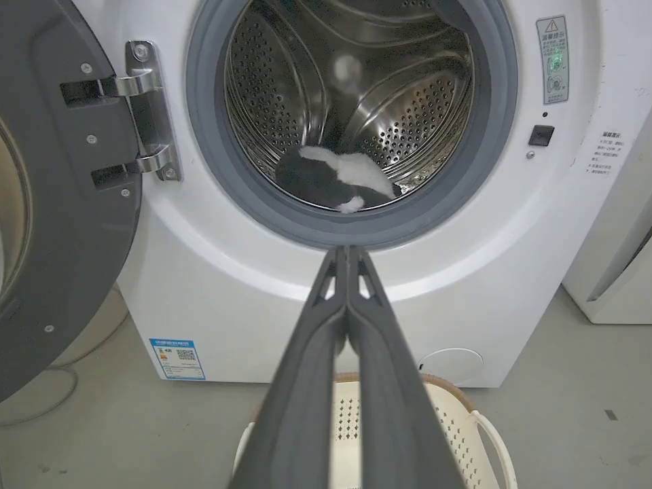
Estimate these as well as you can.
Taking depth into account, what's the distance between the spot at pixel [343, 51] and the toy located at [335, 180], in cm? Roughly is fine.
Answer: Roughly 30 centimeters.
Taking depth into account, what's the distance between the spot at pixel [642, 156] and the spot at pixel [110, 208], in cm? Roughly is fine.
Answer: Roughly 88 centimeters.
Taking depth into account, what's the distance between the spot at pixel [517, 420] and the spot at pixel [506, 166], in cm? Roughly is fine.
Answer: Roughly 47 centimeters.
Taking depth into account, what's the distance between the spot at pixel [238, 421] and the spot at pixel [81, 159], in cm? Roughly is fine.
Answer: Roughly 47 centimeters.
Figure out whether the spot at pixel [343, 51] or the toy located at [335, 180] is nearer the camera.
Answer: The toy located at [335, 180].
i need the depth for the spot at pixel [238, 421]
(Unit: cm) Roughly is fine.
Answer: Roughly 57 centimeters.
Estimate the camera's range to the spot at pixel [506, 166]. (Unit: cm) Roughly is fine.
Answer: Roughly 37 centimeters.
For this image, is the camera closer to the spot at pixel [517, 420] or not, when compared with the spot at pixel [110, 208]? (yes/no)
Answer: No.
